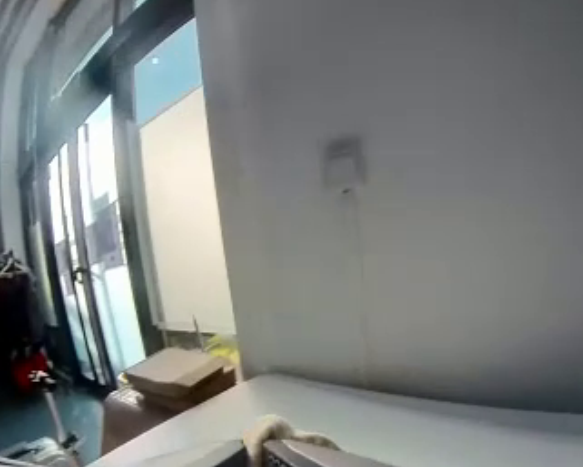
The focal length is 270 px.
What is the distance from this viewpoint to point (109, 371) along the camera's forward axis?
162.9cm

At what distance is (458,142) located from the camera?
535mm

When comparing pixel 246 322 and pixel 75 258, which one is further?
pixel 75 258

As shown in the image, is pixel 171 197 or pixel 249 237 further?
pixel 171 197

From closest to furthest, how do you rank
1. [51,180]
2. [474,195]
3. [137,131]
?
[474,195] < [137,131] < [51,180]

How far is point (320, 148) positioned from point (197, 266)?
2.743 ft

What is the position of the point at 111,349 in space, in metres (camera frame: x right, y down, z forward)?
(-1.338, 0.808, 1.636)

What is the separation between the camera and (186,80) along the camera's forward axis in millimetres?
1298

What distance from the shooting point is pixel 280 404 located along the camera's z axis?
515mm

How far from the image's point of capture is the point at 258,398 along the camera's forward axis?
54.5 centimetres

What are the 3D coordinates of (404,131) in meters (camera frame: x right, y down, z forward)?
(0.240, -0.224, 0.586)

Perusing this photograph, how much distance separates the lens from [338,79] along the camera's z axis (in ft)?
2.130

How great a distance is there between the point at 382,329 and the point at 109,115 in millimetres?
1964

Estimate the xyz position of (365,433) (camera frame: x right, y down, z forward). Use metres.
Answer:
(0.140, 0.334, 0.385)

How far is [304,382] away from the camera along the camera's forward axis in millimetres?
616

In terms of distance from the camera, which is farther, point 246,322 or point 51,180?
point 51,180

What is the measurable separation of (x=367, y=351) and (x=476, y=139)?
513 mm

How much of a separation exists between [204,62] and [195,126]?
0.471 meters

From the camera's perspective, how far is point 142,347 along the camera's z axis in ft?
4.651

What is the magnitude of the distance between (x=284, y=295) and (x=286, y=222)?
186 millimetres

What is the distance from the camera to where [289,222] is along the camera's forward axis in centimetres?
70.0

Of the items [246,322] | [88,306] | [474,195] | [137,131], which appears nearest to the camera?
[474,195]

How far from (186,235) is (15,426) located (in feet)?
7.222
